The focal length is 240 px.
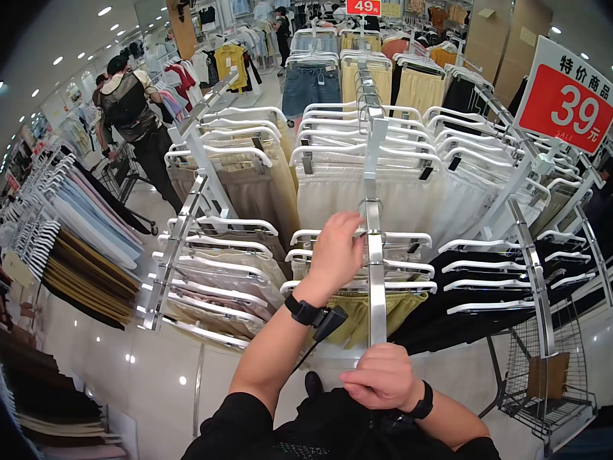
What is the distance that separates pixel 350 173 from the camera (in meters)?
0.539

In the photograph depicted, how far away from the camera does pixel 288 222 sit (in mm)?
762

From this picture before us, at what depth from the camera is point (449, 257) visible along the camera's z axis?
0.512m

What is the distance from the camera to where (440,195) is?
60.4cm

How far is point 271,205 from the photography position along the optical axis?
0.671 meters

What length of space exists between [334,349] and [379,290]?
4.031ft

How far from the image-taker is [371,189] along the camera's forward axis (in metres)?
0.471

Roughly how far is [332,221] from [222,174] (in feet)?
1.225

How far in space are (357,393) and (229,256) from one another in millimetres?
498

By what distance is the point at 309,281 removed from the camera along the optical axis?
386 millimetres

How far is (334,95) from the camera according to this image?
4.910 ft

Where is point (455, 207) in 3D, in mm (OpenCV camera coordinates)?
(448, -71, 606)

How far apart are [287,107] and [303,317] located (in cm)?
165.2

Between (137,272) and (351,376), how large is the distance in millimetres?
1979

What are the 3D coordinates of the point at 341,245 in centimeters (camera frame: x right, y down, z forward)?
(5.8, 2.5, 38.3)

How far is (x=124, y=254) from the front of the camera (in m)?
1.462

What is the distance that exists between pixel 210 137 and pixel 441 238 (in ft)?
2.632

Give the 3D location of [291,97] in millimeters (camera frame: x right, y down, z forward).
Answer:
(-127, -995, 1572)
